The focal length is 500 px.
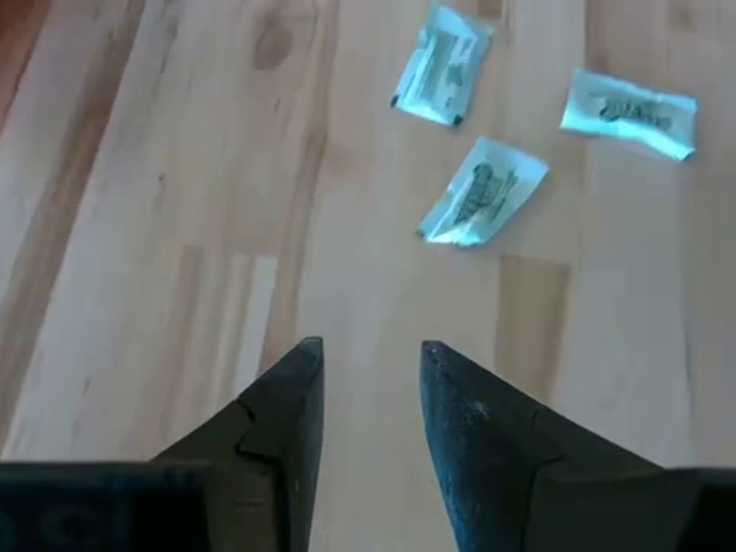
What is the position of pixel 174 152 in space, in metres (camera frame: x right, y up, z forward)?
(-0.087, 0.055, 0.217)

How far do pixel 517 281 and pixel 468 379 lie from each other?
143 mm

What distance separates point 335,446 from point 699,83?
257mm

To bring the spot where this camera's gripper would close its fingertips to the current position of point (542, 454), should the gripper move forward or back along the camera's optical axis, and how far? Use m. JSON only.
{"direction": "back", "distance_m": 0.047}

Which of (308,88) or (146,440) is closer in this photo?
(146,440)

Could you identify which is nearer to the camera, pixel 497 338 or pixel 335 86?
pixel 497 338

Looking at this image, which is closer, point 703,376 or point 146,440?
point 146,440

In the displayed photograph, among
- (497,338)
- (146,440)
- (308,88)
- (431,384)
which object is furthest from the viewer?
(308,88)

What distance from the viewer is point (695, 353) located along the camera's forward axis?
222mm

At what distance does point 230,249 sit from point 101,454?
9.3 centimetres

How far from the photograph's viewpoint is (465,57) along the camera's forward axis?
0.814ft

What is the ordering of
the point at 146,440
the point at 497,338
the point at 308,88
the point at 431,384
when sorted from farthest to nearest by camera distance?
the point at 308,88 > the point at 497,338 > the point at 146,440 > the point at 431,384

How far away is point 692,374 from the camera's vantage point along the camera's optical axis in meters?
0.219

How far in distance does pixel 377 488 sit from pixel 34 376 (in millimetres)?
139

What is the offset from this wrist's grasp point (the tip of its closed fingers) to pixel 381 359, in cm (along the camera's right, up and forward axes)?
(0.3, -1.4, 9.3)

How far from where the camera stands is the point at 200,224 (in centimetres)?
20.9

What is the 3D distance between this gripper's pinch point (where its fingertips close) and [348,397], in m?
0.092

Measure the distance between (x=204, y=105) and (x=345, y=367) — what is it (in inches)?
5.36

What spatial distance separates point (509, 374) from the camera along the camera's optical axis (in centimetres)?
20.8

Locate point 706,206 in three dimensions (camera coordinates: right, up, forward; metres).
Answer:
(0.159, 0.033, 0.244)

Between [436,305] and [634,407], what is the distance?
0.091 m

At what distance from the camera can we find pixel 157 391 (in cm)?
18.7

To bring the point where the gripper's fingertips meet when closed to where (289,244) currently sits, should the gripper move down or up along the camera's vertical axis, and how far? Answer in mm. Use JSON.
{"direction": "up", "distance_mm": 34}

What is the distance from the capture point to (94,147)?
21.2 cm

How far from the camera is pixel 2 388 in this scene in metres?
0.179

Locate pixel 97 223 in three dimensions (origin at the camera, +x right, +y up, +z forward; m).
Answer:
(-0.115, 0.022, 0.203)

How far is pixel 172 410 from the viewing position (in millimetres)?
186
